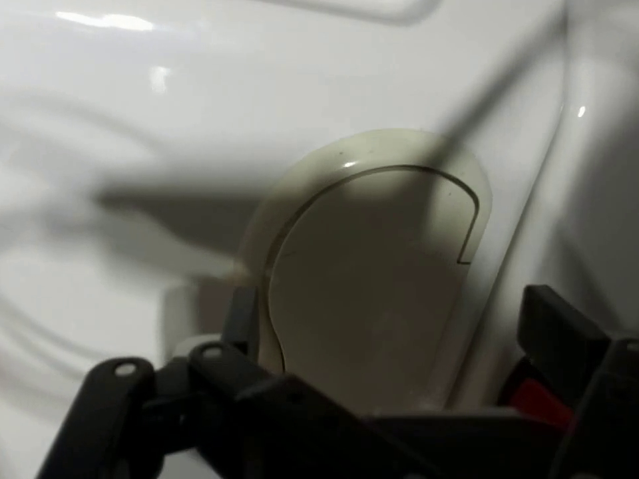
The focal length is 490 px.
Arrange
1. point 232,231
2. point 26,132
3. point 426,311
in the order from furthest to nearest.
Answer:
point 426,311 → point 232,231 → point 26,132

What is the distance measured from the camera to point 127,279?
0.802 feet

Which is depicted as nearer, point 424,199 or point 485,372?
point 424,199

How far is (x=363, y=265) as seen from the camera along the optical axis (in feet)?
0.887

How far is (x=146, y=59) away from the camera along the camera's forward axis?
204mm

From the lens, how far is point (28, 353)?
24.7 centimetres

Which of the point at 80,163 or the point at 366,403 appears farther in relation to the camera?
the point at 366,403

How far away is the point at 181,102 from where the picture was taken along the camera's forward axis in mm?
214

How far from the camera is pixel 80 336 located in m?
0.251

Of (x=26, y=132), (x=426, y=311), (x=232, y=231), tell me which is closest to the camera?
(x=26, y=132)

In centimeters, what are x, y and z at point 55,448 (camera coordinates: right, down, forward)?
(-4.6, 3.7, 8.4)

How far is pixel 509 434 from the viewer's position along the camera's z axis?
3.60 inches

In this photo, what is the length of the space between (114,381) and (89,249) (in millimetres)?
151

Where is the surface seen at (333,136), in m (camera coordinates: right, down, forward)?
(0.007, -0.050, 0.238)

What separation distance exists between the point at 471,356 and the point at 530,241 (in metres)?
0.087

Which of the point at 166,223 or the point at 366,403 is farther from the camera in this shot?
the point at 366,403

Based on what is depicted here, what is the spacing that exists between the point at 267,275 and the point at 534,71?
0.173 m

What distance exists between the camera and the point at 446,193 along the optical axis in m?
0.261

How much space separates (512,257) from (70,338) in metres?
0.256

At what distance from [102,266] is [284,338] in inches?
4.14

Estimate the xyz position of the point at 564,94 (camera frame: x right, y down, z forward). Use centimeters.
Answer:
(12.9, -7.7, 26.5)

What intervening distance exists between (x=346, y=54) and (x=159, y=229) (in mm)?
122

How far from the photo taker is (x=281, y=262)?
10.09 inches
